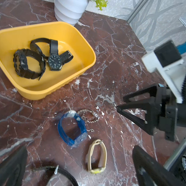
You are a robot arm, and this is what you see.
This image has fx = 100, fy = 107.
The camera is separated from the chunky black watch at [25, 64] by 236 mm.
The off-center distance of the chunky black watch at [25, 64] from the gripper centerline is 124 mm to the left.
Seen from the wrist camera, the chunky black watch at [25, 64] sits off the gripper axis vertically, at 35 mm up.
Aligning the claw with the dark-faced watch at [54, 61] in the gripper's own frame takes 73 mm to the left and 28 mm up.
